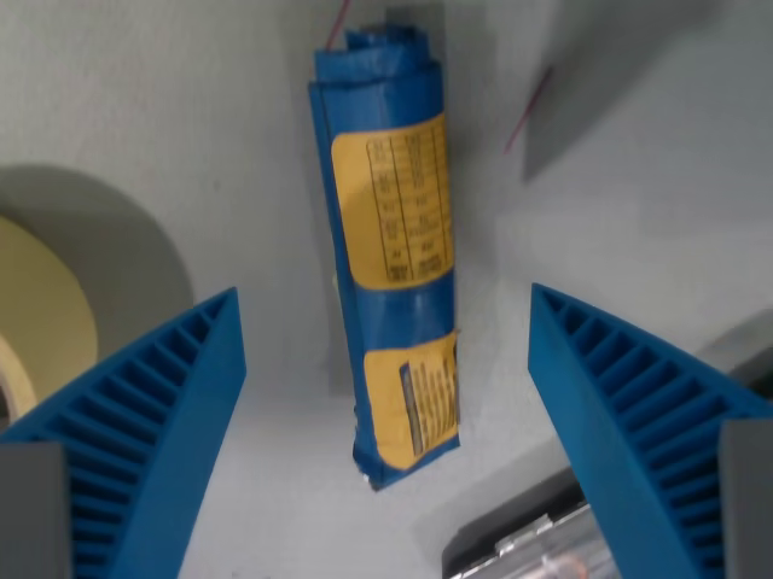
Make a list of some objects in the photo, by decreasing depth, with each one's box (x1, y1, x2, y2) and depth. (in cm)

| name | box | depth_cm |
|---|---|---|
| masking tape roll | [0, 217, 98, 421] | 23.1 |
| blue rolled wrapper | [309, 25, 459, 489] | 19.7 |

